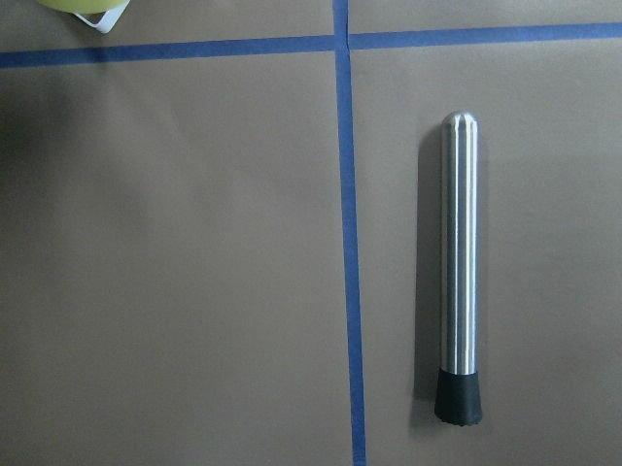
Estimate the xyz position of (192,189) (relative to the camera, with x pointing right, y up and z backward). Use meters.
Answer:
(-0.081, 0.031, -0.308)

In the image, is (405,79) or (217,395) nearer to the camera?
(405,79)

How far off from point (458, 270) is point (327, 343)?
0.10m

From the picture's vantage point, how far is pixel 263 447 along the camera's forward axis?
1.093 ft

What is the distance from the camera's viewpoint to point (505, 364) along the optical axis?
32.9cm

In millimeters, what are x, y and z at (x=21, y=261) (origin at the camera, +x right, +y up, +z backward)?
(-200, -18, -311)

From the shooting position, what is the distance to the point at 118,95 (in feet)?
0.98

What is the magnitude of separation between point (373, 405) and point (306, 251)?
4.89 inches

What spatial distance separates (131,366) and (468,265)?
24.6 centimetres

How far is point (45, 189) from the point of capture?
305 millimetres

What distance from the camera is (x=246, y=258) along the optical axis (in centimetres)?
31.5

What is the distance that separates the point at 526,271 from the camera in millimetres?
321

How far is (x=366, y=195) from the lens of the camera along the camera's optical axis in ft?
1.02

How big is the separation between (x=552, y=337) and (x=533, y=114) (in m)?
0.16

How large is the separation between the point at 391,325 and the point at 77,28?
0.953ft

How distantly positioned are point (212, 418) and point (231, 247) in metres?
0.13

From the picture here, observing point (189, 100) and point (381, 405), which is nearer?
point (189, 100)

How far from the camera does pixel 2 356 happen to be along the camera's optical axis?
32.0cm

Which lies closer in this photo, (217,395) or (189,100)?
(189,100)

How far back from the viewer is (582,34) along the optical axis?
300mm

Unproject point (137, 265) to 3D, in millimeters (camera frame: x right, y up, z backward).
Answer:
(-121, -21, -314)
